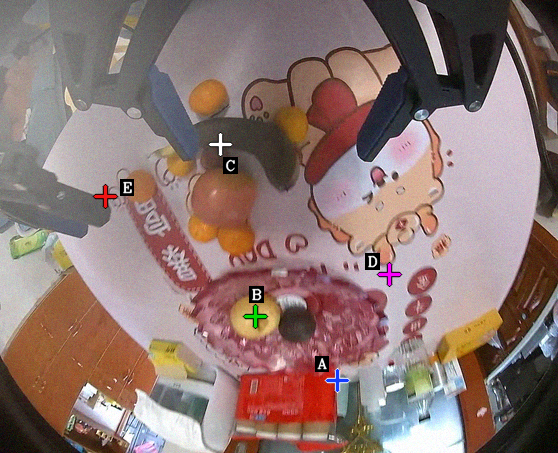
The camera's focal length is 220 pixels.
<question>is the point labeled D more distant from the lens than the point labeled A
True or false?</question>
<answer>false</answer>
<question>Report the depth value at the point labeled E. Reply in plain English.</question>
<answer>It's roughly 28.1 centimeters from the lens.</answer>
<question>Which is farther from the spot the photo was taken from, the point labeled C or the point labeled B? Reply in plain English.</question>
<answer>The point labeled B is more distant.</answer>
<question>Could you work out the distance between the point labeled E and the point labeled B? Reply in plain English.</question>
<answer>It's about 32.1 centimeters.</answer>
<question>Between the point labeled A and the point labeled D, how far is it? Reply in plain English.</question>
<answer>Estimated: 36.3 centimeters.</answer>
